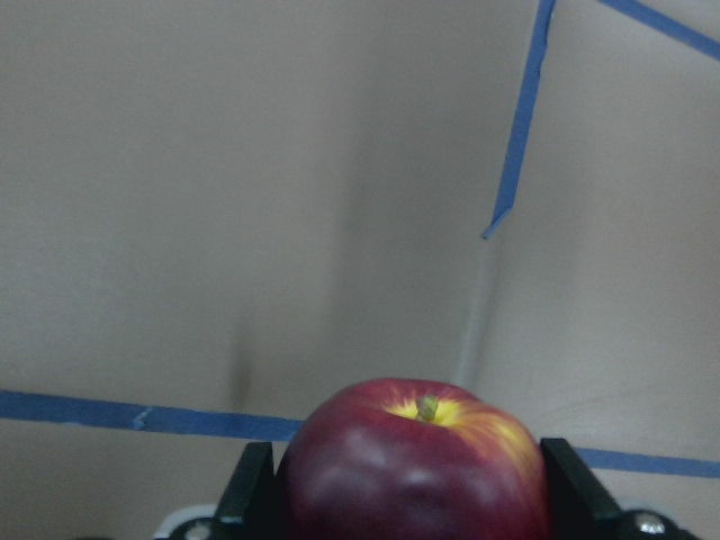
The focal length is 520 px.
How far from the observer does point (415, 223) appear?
0.234 m

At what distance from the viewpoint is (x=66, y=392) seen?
0.191 meters

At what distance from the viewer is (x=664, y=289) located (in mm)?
283

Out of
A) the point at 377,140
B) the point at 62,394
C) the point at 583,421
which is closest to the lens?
the point at 62,394

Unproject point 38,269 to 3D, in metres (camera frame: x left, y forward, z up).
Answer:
(0.117, 0.187, 0.001)

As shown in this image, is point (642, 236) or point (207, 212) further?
point (642, 236)

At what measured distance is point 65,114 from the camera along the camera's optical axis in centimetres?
18.8

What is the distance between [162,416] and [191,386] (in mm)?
15

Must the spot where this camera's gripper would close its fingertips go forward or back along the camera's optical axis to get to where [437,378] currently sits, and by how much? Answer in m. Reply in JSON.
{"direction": "forward", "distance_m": 0.080}

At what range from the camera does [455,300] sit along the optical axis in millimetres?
242

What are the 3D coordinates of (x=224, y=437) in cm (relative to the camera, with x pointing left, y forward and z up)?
(5.6, 21.0, -6.6)

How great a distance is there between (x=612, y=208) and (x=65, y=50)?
25.5 centimetres

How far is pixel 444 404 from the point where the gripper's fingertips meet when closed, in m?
0.021

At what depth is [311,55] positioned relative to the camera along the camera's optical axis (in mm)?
216

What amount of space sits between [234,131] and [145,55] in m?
0.042

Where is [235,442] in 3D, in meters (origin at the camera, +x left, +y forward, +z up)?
(0.052, 0.212, -0.069)

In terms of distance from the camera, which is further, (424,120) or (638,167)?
(638,167)

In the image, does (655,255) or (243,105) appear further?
(655,255)

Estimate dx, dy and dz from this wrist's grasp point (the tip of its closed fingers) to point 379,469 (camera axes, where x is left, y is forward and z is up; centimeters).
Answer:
(0.8, -3.0, 0.8)

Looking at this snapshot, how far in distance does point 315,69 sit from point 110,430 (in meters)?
0.164

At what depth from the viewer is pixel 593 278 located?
0.267 metres

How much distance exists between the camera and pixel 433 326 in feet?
0.783

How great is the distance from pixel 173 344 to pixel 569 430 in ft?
0.644

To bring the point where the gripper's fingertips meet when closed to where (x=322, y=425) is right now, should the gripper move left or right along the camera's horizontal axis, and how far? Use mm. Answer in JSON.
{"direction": "left", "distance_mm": 24}

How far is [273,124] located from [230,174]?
28mm

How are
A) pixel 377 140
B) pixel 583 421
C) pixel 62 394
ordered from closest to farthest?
1. pixel 62 394
2. pixel 377 140
3. pixel 583 421

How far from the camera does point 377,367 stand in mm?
230
